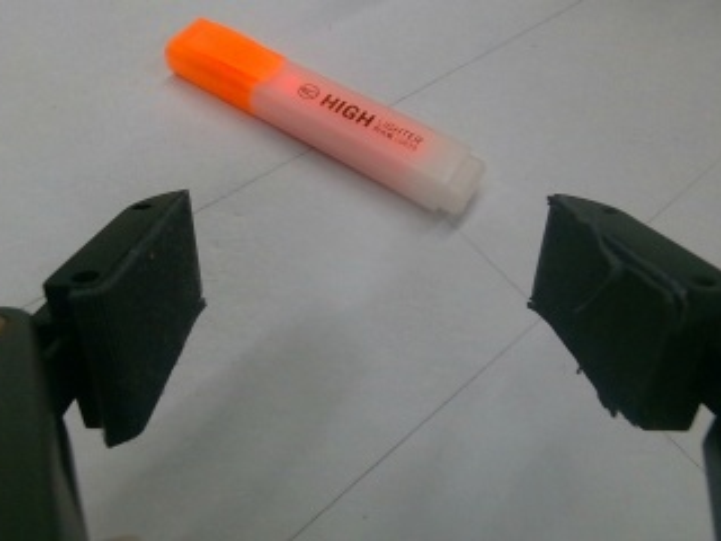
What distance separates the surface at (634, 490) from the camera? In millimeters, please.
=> 130 millimeters.
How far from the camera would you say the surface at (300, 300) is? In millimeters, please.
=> 144 millimeters.
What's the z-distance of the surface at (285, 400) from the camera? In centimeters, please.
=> 13.0 centimeters.
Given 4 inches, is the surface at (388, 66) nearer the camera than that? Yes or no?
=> No.
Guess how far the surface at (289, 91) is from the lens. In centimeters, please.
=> 16.5 centimeters.
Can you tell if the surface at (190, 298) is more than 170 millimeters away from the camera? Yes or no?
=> No.
